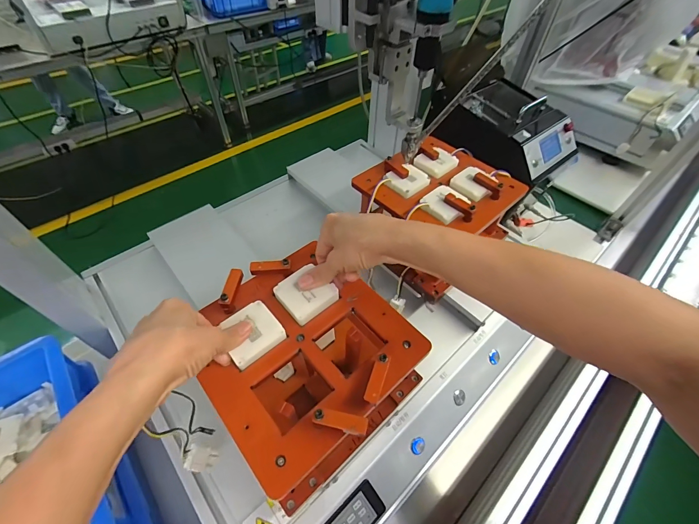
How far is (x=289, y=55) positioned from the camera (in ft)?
7.480

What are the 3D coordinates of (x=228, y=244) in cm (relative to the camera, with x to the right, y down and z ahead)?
(-20.9, -3.0, 55.6)

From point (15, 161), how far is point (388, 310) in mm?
2211

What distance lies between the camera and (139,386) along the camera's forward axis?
19.2 centimetres

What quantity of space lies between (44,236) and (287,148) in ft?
4.833

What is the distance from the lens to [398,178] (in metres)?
0.452

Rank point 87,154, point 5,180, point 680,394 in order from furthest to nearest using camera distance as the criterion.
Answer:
point 87,154, point 5,180, point 680,394

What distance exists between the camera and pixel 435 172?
465 mm

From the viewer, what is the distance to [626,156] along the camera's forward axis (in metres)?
0.921

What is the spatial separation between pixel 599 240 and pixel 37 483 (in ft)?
3.339

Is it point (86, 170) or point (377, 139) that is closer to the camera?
point (377, 139)

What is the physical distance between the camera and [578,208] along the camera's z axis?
95.0 cm

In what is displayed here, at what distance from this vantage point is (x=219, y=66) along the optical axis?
1.992m

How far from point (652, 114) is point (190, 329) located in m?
1.110

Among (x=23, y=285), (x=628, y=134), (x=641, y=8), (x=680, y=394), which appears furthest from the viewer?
(x=628, y=134)

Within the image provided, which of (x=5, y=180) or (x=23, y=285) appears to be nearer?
(x=23, y=285)

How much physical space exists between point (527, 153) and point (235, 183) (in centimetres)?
199.2

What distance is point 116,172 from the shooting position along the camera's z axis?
2.011m

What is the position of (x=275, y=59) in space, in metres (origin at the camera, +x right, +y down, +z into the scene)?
(-0.534, -1.455, 2.312)

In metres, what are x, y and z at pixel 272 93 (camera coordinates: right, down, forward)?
(-0.529, -1.162, 2.208)

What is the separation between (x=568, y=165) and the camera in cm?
89.4

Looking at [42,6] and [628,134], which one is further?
[42,6]

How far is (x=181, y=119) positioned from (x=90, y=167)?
604mm
